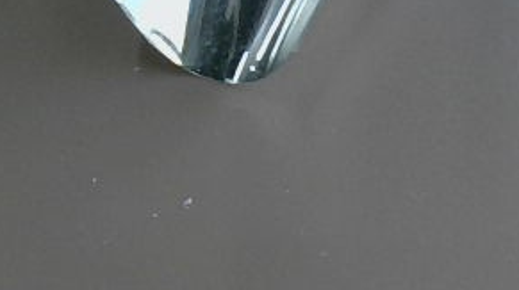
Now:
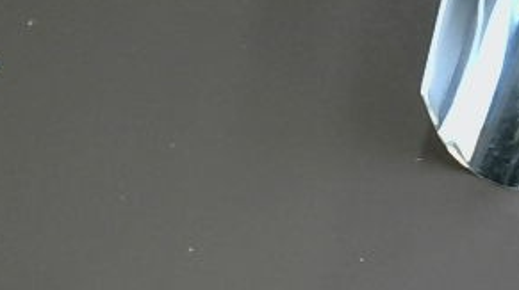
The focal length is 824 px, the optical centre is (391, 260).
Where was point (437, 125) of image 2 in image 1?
[139, 17]
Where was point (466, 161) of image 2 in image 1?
[178, 56]
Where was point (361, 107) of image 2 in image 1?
[67, 11]
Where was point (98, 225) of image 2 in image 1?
out of view
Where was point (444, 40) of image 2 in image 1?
out of view
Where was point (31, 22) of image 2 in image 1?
out of view
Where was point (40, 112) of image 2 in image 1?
out of view
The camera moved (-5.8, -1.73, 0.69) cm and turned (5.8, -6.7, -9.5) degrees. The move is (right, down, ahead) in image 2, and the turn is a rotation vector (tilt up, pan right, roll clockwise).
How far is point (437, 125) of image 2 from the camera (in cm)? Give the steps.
Match in image 1: (139, 17)
Lens distortion: small
Corrected for the turn = (139, 17) rotated by (-5.8, 6.7, 9.5) degrees = (280, 82)
Disparity in x = 280 - 437 = -157 px
Pixels from centre = 280 - 391 = -111 px
Depth = (focal length * move right - pixels from centre * move ahead) / disparity = (824 * (-5.8) - (-111) * 0.69) / (-157) = (-4779.2 - (-76.59)) / (-157) = -4702.61 / (-157) = 30.0 cm
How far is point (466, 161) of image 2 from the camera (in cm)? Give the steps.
Match in image 1: (178, 56)
Lens distortion: small
Corrected for the turn = (178, 56) rotated by (-5.8, 6.7, 9.5) degrees = (309, 123)
Disparity in x = 309 - 466 = -157 px
Pixels from centre = 309 - 391 = -82 px
Depth = (focal length * move right - pixels from centre * move ahead) / disparity = (824 * (-5.8) - (-82) * 0.69) / (-157) = (-4779.2 - (-56.58)) / (-157) = -4722.62 / (-157) = 30.1 cm
